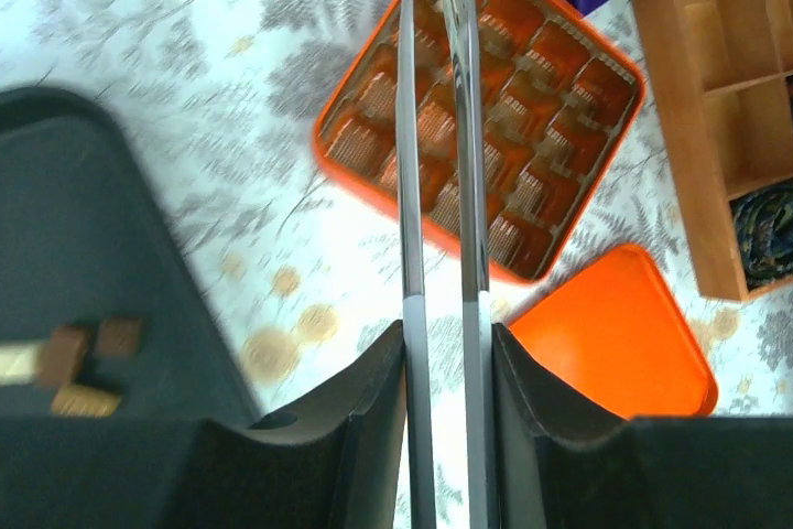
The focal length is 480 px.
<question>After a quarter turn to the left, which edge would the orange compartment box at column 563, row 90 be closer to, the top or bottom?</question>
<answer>Top</answer>
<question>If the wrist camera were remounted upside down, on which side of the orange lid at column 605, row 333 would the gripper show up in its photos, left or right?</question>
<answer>Right</answer>
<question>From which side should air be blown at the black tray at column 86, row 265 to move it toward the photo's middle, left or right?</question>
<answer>Left</answer>
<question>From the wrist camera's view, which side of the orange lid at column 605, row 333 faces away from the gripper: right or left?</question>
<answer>Right</answer>
